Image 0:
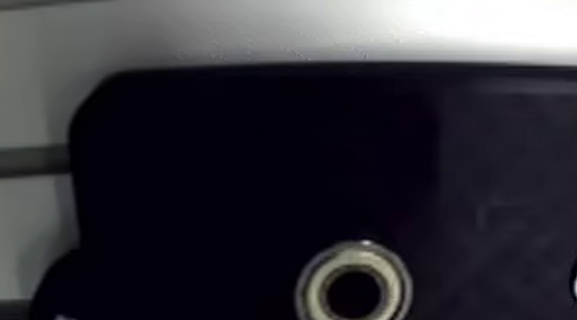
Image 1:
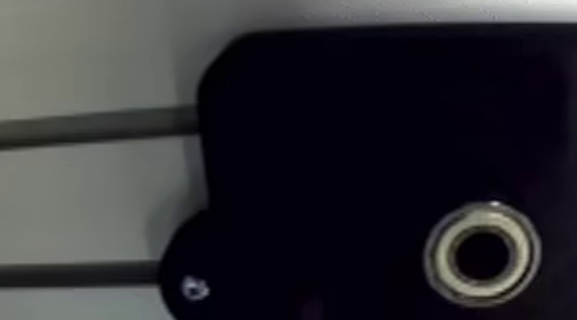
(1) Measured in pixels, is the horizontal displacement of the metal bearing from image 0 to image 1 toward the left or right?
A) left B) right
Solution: B) right
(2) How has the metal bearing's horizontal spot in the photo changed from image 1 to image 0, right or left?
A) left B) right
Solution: A) left
